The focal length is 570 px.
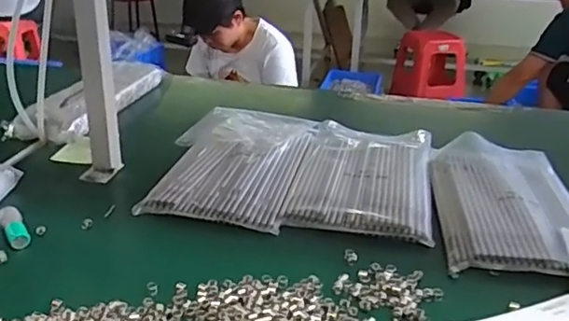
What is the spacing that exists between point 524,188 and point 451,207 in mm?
121

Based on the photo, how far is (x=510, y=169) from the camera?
0.826 metres

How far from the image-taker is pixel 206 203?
72.7cm

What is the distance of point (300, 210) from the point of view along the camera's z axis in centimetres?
72.7

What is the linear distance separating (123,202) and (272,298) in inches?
11.36

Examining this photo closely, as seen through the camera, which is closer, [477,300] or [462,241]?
[477,300]

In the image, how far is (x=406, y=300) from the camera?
1.883 ft

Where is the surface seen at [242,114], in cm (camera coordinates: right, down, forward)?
(-7.4, -8.0, 99.7)

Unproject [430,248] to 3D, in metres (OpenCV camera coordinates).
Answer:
(0.172, 0.104, 0.673)

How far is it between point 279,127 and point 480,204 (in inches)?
13.68

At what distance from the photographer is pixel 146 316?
0.536 meters

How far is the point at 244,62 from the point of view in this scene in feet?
6.731

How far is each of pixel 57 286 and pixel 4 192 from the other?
0.722 ft

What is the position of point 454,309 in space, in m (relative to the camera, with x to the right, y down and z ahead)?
(0.169, 0.147, 0.567)

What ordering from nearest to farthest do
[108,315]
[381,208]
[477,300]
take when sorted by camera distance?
[108,315]
[477,300]
[381,208]

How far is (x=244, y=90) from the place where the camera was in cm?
120.3

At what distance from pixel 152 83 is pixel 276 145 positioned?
0.428 meters

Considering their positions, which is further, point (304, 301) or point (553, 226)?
point (553, 226)

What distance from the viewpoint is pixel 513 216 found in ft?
2.318

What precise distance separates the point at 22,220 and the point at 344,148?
465mm

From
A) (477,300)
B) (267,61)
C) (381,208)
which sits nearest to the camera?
(477,300)

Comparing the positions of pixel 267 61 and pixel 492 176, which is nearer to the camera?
pixel 492 176

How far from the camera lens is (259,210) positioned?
28.47 inches
